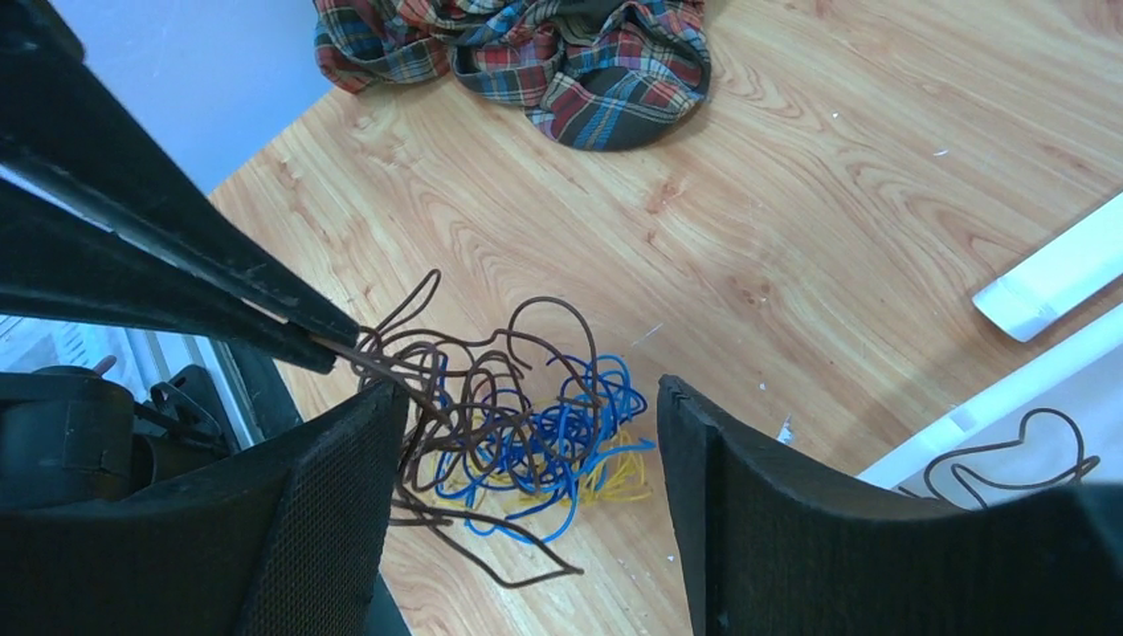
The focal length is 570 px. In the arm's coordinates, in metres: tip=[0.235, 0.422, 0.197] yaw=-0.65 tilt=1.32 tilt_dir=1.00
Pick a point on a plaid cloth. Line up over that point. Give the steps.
Plaid cloth: pixel (597, 62)
Going straight down, the gripper lands at: (642, 490)
Error right in the image ≈ -0.010 m
Error up in the image ≈ 0.291 m
Image right, in the arm's axes = (cos(yaw), sin(yaw)) = (cos(-0.65), sin(-0.65)) = (0.796, -0.605)
Image up, in the arm's axes = (-sin(yaw), cos(yaw)) = (0.605, 0.796)
Move = error right × image right + error up × image up = -0.010 × (0.796, -0.605) + 0.291 × (0.605, 0.796) = (0.168, 0.238) m
Goal = tip + move = (0.235, 0.422) + (0.168, 0.238) = (0.403, 0.660) m
Distance to move = √(0.168² + 0.238²) = 0.291 m
Already lined up (within 0.02 m)? 0.291 ≥ 0.02, so no
